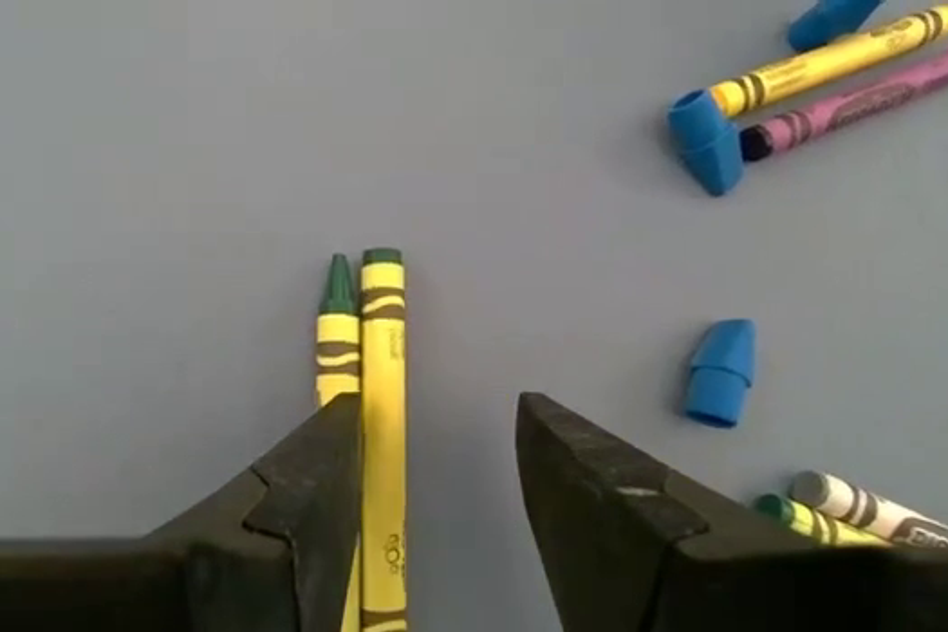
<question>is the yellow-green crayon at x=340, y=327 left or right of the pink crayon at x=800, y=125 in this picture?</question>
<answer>Left.</answer>
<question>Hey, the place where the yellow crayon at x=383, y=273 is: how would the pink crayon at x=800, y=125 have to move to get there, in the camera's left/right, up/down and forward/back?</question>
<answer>Left 0.099 meters, down 0.037 meters, back 0.021 meters.</answer>
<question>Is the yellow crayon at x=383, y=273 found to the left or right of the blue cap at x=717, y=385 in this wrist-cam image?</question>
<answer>Left.</answer>
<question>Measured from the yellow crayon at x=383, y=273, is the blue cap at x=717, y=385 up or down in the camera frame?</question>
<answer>Down.</answer>
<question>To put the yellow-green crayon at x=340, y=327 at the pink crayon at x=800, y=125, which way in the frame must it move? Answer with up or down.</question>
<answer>Up.</answer>
